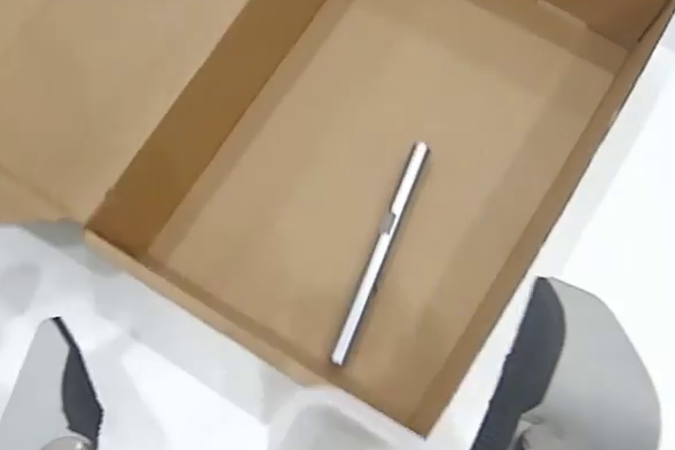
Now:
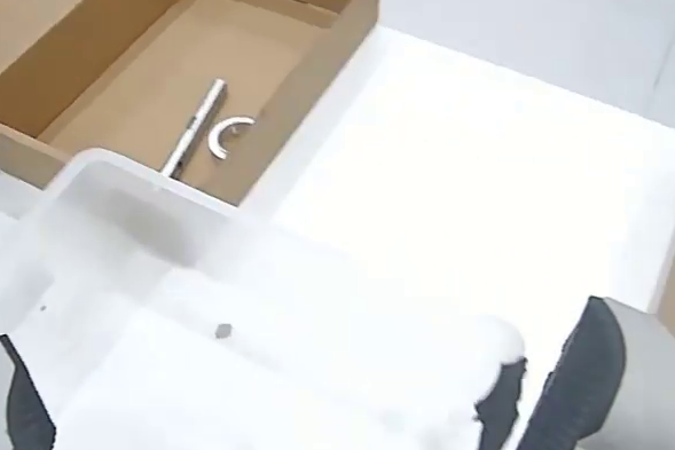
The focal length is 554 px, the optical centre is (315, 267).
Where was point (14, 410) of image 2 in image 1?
on the gripper
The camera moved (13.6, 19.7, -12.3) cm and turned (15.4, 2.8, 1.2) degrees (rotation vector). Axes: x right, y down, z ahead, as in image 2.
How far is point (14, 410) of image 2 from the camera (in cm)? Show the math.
In image 1: it moves with the camera, so can't triangulate
Estimated depth ≈ 9.6 cm
